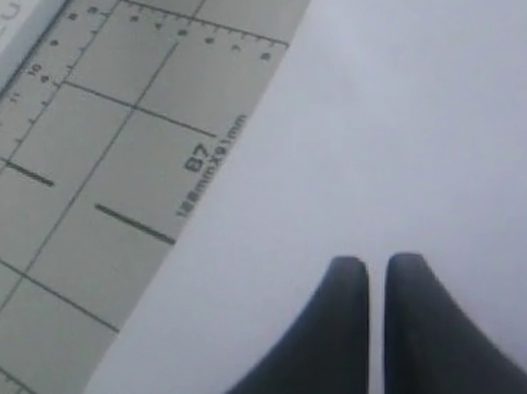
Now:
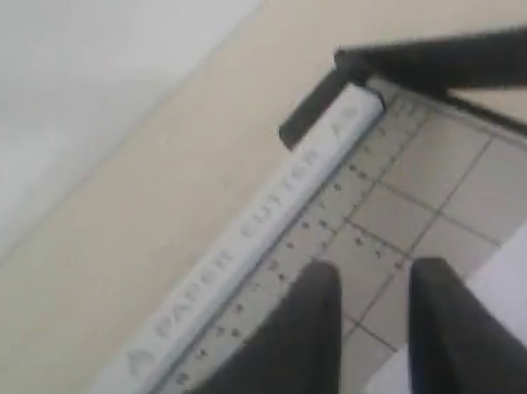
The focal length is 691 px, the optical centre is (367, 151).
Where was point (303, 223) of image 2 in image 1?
[69, 15]
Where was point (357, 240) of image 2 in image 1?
[133, 18]
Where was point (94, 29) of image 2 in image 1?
out of view
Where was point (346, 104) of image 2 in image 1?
out of view
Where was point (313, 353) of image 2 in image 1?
on the gripper
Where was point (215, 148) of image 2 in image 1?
out of view
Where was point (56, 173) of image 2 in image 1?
out of view
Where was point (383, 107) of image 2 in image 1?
out of view
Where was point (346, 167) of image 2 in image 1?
out of view
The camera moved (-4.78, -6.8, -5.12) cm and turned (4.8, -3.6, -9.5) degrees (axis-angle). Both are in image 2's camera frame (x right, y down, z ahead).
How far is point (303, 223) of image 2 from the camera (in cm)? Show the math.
Match in image 1: (69, 15)
Lens distortion: small
Corrected for the turn = (69, 15) rotated by (-4.8, 3.6, 9.5) degrees = (144, 35)
Shift in y = 35 - 223 = -188 px
Pixels from centre = 35 - 151 = -116 px
Depth = (focal length · move down - pixels from centre · move ahead) / shift = (691 · (-6.8) - (-116) · (-5.12)) / (-188) = (-4698.8 - 593.92) / (-188) = -5292.72 / (-188) = 28.2 cm
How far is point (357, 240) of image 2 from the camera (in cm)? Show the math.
Match in image 1: (133, 18)
Lens distortion: small
Corrected for the turn = (133, 18) rotated by (-4.8, 3.6, 9.5) degrees = (203, 47)
Shift in y = 47 - 240 = -193 px
Pixels from centre = 47 - 151 = -104 px
Depth = (focal length · move down - pixels from centre · move ahead) / shift = (691 · (-6.8) - (-104) · (-5.12)) / (-193) = (-4698.8 - 532.48) / (-193) = -5231.28 / (-193) = 27.1 cm
